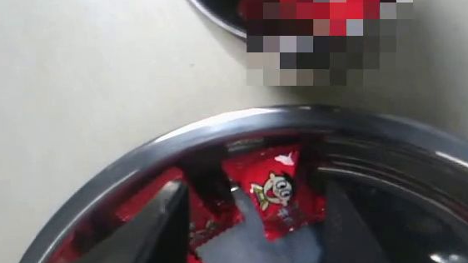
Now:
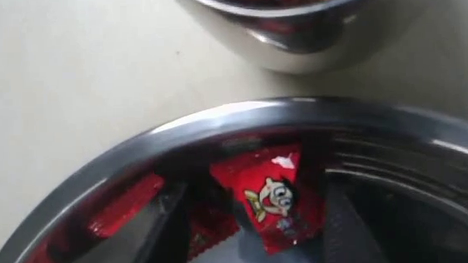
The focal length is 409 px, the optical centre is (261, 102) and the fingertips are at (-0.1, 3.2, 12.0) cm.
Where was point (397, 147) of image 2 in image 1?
[379, 149]
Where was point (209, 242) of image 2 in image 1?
[217, 229]
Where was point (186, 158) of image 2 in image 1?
[200, 156]
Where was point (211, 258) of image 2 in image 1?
[218, 243]
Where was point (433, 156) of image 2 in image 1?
[409, 156]
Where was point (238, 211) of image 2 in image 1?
[245, 201]
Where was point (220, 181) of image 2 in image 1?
[230, 175]
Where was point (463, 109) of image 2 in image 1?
[433, 118]
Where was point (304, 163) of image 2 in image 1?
[301, 161]
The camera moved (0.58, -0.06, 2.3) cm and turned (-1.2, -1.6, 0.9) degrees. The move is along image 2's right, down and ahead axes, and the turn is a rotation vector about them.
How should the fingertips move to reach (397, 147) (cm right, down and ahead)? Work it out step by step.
Match in image 1: (379, 149)
Lens distortion: small
With the camera's turn undone = (379, 149) rotated by (1.2, 1.6, -0.9) degrees = (392, 139)
Disparity in y = 139 - 147 = -8 px, too small to triangulate
Estimated depth: about 11.1 cm
Right of the camera = (x - centre x) * depth / focal length = (397 - 261) * 11.1 / 409 = 3.7 cm
Down from the camera = (y - centre y) * depth / focal length = (147 - 102) * 11.1 / 409 = 1.2 cm
From the fingertips = (right, down, depth) - fingertips = (3.7, 1.2, 11.1) - (-0.1, 3.2, 12.0) = (3.8, -2.0, -0.9) cm
Between the fingers? no
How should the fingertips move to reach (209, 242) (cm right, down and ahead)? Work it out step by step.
Match in image 1: (217, 229)
Lens distortion: small
With the camera's turn undone = (217, 229) rotated by (1.2, 1.6, -0.9) degrees = (231, 220)
Disparity in x = 231 - 209 = 22 px
Pixels from centre = 231 - 261 = -30 px
Depth = (focal length * move right - pixels from centre * move ahead) / disparity = (409 * 0.58 - (-30) * 2.3) / 22 = (237.22 - (-69)) / 22 = 306.22 / 22 = 13.9 cm
Right of the camera = (x - centre x) * depth / focal length = (209 - 261) * 13.9 / 409 = -1.8 cm
Down from the camera = (y - centre y) * depth / focal length = (242 - 102) * 13.9 / 409 = 4.8 cm
From the fingertips = (right, down, depth) - fingertips = (-1.8, 4.8, 13.9) - (-0.1, 3.2, 12.0) = (-1.7, 1.6, 1.9) cm
Between the fingers? no
